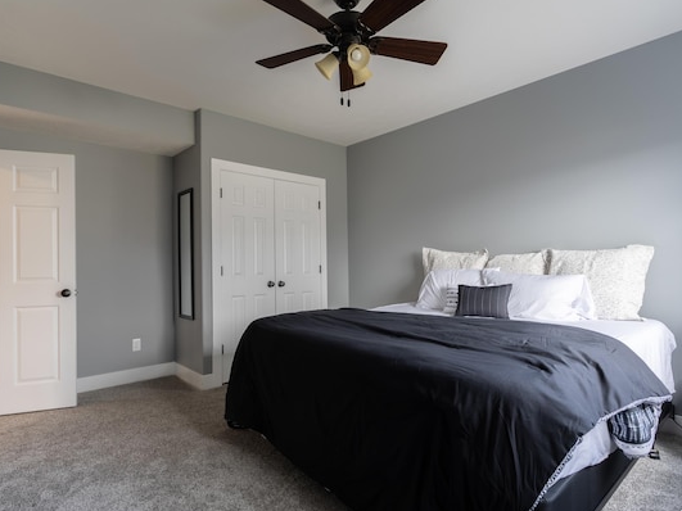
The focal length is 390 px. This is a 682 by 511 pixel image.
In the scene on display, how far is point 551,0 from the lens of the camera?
220 cm

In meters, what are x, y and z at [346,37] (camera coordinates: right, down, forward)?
(0.03, -1.16, 2.11)

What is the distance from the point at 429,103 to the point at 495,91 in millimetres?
562

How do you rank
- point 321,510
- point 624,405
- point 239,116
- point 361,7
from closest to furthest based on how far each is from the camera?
point 624,405 → point 321,510 → point 361,7 → point 239,116

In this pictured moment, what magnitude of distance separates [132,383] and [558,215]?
4.07m

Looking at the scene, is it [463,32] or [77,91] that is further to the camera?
[77,91]

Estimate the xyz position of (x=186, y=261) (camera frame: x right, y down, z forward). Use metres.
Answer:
(-1.52, 0.06, 3.91)

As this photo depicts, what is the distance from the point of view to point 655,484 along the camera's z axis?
6.38 feet

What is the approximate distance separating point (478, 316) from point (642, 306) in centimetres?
113

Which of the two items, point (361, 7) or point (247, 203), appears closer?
point (361, 7)

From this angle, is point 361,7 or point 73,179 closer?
point 361,7

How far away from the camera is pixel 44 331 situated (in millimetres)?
3152

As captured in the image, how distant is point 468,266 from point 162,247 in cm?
303

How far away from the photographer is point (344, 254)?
484 centimetres

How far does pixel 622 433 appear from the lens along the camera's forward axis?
150 cm

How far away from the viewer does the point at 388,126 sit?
4.21 meters

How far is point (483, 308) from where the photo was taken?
2668 millimetres

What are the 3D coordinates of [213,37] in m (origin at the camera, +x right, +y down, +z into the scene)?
(-0.82, -1.40, 2.55)

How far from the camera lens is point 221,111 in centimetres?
376

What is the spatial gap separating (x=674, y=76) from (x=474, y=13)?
56.0 inches

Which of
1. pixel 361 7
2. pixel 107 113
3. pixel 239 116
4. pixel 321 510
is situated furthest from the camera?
pixel 239 116

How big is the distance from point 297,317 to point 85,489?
1389 mm

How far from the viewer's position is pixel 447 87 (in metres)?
3.29
